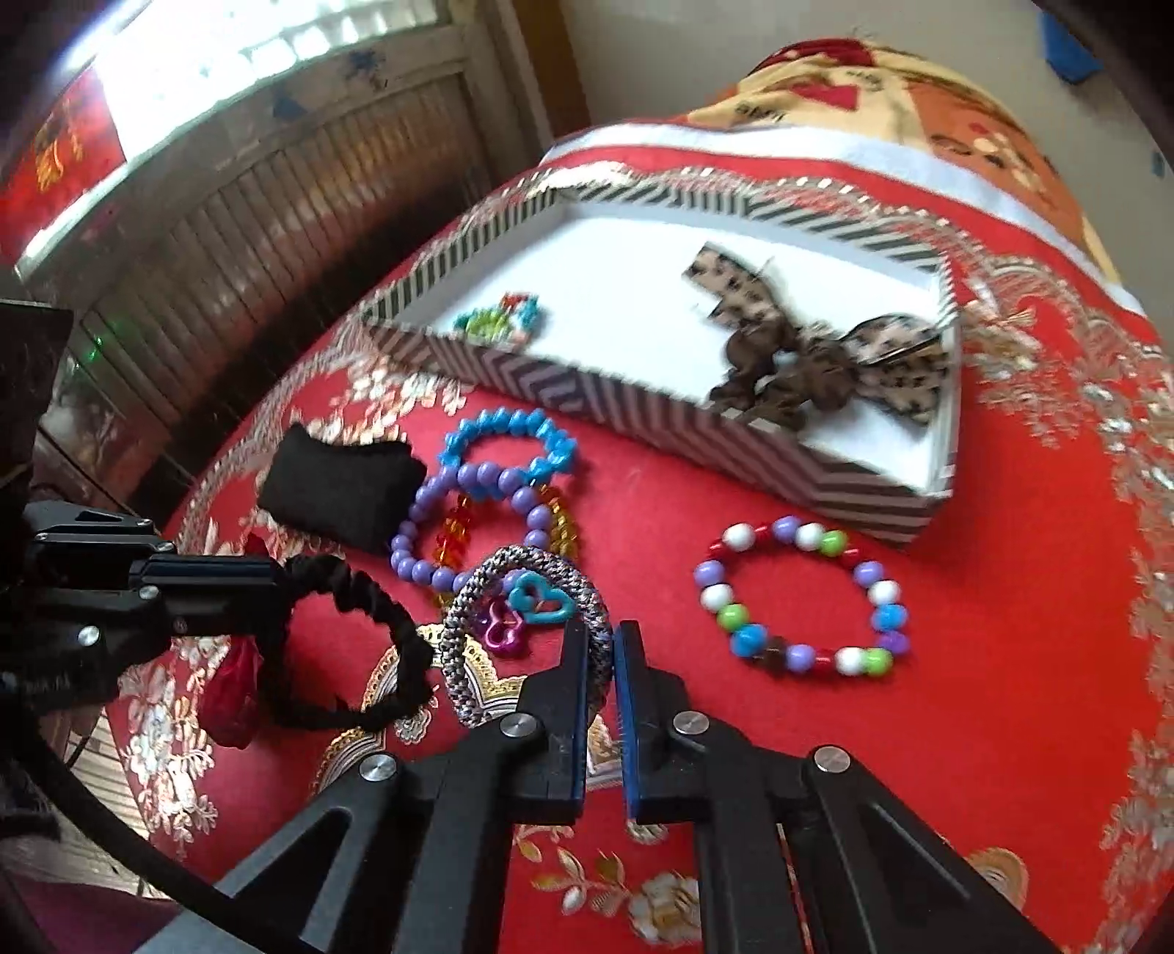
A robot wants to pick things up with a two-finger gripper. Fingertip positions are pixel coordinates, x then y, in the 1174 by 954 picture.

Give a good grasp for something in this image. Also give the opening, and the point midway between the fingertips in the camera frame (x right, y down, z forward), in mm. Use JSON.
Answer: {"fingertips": [[697, 545], [910, 666]], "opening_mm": 90, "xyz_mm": [73, 29, 140]}

